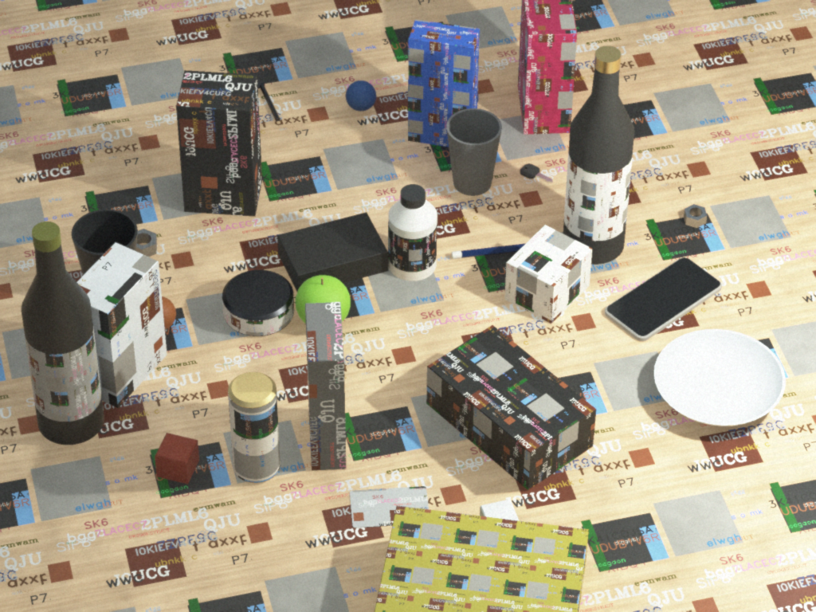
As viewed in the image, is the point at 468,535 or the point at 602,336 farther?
the point at 602,336

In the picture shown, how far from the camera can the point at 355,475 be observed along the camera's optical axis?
290.1 centimetres

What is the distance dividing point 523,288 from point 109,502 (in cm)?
56.0

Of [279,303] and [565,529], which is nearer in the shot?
[565,529]

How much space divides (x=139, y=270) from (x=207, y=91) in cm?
29.5

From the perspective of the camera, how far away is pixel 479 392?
9.522 feet

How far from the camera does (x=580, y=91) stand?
336.6 cm

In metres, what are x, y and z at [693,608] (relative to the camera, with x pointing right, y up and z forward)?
(0.307, -0.325, 2.771)

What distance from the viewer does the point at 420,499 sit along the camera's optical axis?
2876 mm

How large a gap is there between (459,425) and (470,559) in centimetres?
23.8

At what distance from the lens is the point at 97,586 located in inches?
109.76

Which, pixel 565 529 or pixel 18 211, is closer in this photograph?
pixel 565 529

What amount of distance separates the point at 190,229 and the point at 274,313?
0.21m

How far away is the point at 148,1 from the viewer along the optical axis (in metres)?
3.49

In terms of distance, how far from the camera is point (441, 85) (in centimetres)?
321.8

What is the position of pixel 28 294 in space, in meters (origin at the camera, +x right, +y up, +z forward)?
(-0.413, 0.013, 2.804)

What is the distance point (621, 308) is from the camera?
10.091 ft

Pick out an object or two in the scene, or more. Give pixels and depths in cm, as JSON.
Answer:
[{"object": "bottle", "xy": [412, 235], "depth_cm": 306.4}, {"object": "box", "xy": [511, 406], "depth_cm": 288.7}]
